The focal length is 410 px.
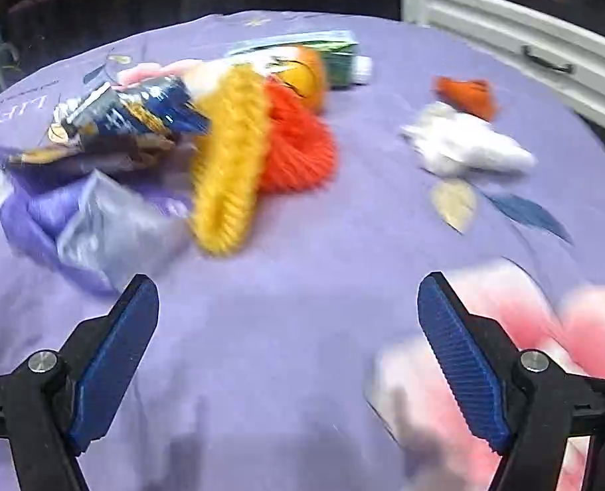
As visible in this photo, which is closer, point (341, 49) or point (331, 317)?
point (331, 317)

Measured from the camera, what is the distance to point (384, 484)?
0.14 meters

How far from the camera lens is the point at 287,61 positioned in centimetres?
28.9

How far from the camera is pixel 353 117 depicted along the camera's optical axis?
1.070 ft

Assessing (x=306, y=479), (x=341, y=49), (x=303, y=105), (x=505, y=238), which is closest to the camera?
(x=306, y=479)

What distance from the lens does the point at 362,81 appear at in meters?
0.36

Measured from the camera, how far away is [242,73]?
8.04 inches

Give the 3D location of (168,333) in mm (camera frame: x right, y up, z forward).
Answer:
(-68, -47, 200)

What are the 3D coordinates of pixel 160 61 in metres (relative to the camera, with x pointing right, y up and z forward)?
(-0.183, 0.231, 0.461)

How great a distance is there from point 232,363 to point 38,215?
14.3 cm

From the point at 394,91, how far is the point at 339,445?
307 mm

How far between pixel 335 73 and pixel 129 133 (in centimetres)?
20.2

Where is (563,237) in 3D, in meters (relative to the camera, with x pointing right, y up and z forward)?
(0.163, -0.002, 0.220)

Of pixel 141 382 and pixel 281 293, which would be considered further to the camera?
pixel 281 293

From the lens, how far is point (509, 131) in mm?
297

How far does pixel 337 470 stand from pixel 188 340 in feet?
0.32

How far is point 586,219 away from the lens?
0.23 m

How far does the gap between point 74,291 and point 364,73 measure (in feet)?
1.01

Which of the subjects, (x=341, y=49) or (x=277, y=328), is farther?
(x=341, y=49)

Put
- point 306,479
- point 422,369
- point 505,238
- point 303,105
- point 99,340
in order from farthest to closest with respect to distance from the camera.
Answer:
point 303,105, point 505,238, point 422,369, point 306,479, point 99,340

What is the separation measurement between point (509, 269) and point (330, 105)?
0.21 m

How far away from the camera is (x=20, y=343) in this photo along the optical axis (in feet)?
0.63

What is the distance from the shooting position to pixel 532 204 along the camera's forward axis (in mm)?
241
